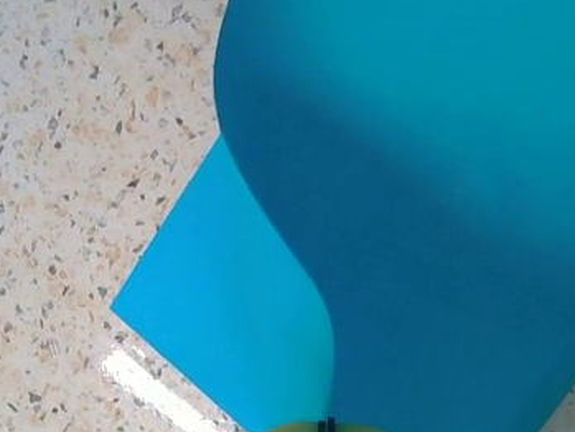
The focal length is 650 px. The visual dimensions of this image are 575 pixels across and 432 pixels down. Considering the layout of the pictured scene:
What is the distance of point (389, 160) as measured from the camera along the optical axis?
0.456ft

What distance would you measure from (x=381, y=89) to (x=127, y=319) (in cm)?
8.2

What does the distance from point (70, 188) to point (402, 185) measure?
88mm

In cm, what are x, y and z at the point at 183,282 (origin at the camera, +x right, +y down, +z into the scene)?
(-2.5, 1.6, 15.6)

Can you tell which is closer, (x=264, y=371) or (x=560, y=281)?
(x=560, y=281)

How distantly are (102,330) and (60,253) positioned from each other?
0.078ft

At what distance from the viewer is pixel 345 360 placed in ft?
0.455

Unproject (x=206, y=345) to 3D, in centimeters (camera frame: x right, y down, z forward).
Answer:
(-1.9, 3.0, 15.2)

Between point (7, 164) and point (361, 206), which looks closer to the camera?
point (361, 206)

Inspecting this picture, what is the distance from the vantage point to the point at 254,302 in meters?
0.149

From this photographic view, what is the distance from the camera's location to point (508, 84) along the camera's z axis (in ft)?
0.425

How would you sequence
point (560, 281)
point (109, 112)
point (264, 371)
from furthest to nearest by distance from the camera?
1. point (109, 112)
2. point (264, 371)
3. point (560, 281)

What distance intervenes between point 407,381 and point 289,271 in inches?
1.40

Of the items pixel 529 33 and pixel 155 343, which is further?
pixel 155 343

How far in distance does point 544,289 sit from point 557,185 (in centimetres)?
2.1

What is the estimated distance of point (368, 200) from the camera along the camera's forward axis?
14.0 cm

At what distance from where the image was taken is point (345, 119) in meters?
0.145

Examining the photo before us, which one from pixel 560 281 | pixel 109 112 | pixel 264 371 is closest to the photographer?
pixel 560 281

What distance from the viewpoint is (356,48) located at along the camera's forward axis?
14.5 centimetres

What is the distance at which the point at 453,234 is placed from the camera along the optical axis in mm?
131

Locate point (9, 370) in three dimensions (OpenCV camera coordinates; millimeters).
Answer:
(-73, 40, 172)

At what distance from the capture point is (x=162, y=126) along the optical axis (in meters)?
0.162

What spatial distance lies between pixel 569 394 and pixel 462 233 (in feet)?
0.124
